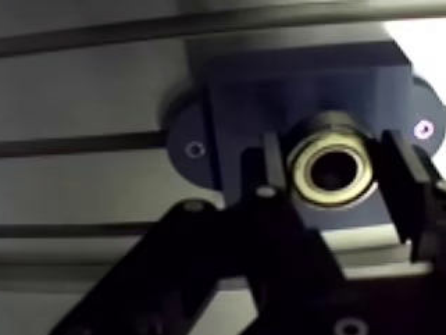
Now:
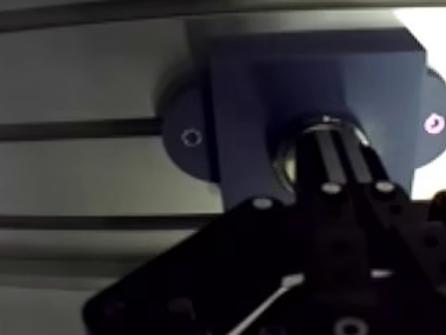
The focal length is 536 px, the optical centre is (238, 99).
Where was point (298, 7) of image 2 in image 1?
[291, 24]
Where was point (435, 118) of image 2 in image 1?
[424, 125]
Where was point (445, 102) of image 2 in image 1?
[434, 108]
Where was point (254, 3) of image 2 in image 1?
[253, 21]
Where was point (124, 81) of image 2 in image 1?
[132, 98]
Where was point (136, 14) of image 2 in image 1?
[142, 35]
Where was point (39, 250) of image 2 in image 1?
[57, 257]
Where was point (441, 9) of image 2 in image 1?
[431, 20]
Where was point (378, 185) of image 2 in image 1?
on the gripper
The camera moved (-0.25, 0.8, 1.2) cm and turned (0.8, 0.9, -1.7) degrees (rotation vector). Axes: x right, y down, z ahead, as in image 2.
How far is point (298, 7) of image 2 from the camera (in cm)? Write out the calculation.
Match in image 1: (291, 24)
Lens distortion: small
With the camera's turn undone = (291, 24) rotated by (-0.8, -0.9, 1.7) degrees = (285, 33)
Shift in y = 33 − 7 = 26 px
Pixels from centre = 33 − 99 = -66 px
Depth = (focal length × move down − pixels from centre × move ahead) ÷ shift = (536 × 0.8 − (-66) × 1.2) ÷ 26 = (428.8 − (-79.2)) ÷ 26 = 508 ÷ 26 = 19.5 cm
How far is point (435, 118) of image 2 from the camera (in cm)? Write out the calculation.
Match in image 1: (424, 125)
Lens distortion: too large to triangulate
Estimated depth ≈ 20.1 cm
